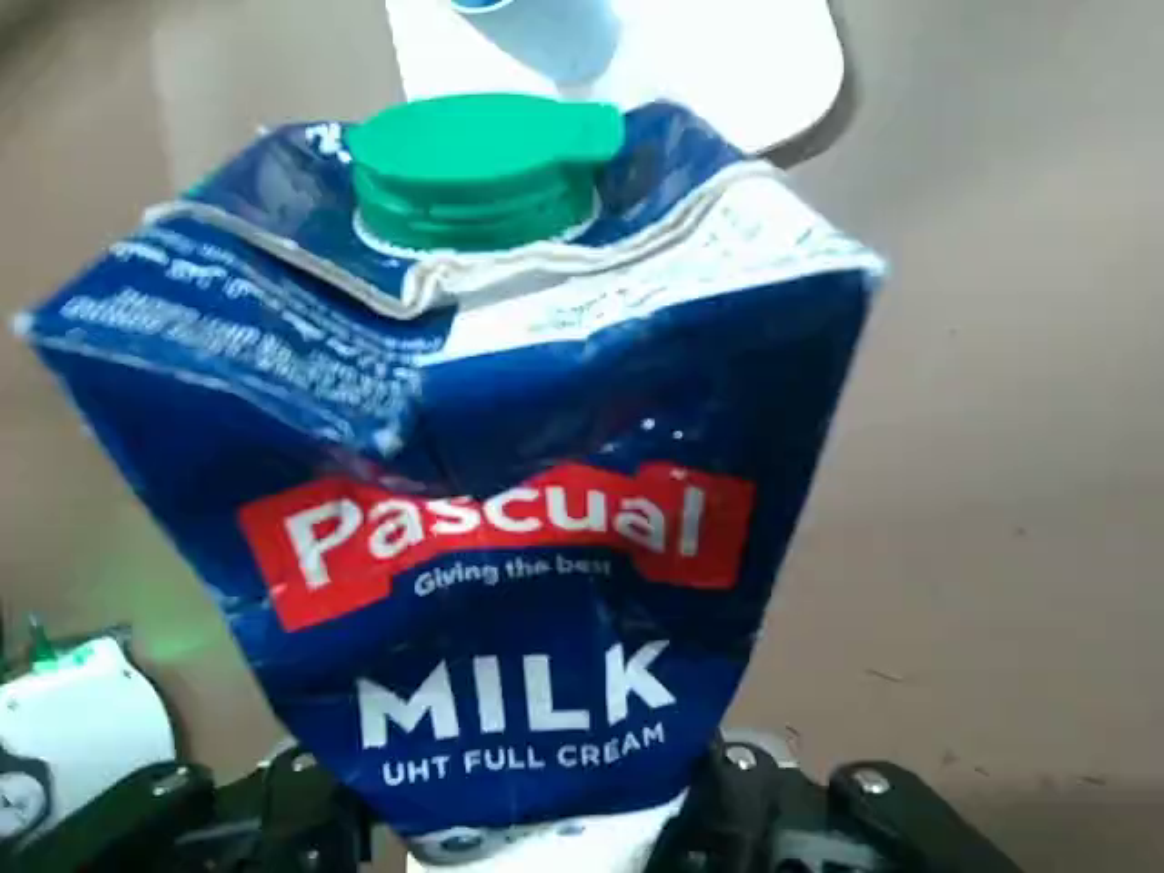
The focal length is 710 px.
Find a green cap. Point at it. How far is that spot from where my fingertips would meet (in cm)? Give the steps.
Where the fingertips would meet: at (545, 686), depth ≈ 15.6 cm
Green cap: at (466, 171), depth ≈ 7.5 cm
Forward = object depth - fingertip depth = 7.5 - 15.6 = -8.1 cm
Right of the fingertips ≈ -0.4 cm
Down from the fingertips ≈ -8.3 cm
Distance = √(forward² + right² + down²) = √((-8.1)² + (-0.4)² + (-8.3)²) = 11.6 cm
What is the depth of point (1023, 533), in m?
0.339
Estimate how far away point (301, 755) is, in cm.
10.4
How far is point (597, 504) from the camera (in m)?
0.075
